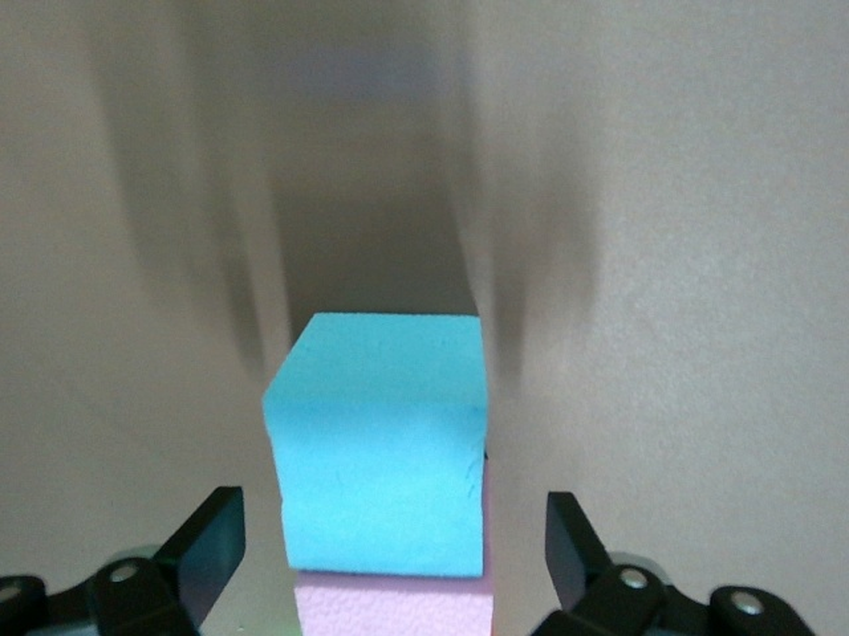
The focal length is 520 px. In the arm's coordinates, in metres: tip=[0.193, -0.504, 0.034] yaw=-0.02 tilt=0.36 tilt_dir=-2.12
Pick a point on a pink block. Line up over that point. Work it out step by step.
Pink block: pixel (393, 611)
Going straight down, the gripper lands at: (396, 517)
Offset right in the image ≈ 0.003 m
Offset up in the image ≈ -0.017 m
Image right, in the arm's axes = (cos(yaw), sin(yaw)) = (cos(-0.02), sin(-0.02)) = (1.000, -0.020)
Image up, in the arm's axes = (-sin(yaw), cos(yaw)) = (0.020, 1.000)
Move = offset right × image right + offset up × image up = 0.003 × (1.000, -0.020) + (-0.017) × (0.020, 1.000) = (0.003, -0.017) m
Target = tip + move = (0.193, -0.504) + (0.003, -0.017) = (0.196, -0.521) m
Distance to move = √(0.003² + (-0.017)²) = 0.017 m
Lined up already (within 0.02 m)? 0.017 < 0.02, so yes
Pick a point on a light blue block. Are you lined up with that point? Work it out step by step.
Light blue block: pixel (381, 444)
Going straight down, the gripper lands at: (396, 517)
Offset right in the image ≈ 0.002 m
Offset up in the image ≈ 0.040 m
Image right, in the arm's axes = (cos(yaw), sin(yaw)) = (cos(-0.02), sin(-0.02)) = (1.000, -0.020)
Image up, in the arm's axes = (-sin(yaw), cos(yaw)) = (0.020, 1.000)
Move = offset right × image right + offset up × image up = 0.002 × (1.000, -0.020) + 0.040 × (0.020, 1.000) = (0.003, 0.040) m
Target = tip + move = (0.193, -0.504) + (0.003, 0.040) = (0.196, -0.464) m
Distance to move = √(0.003² + 0.040²) = 0.040 m
Lined up (within 0.02 m)? 0.040 ≥ 0.02, so no
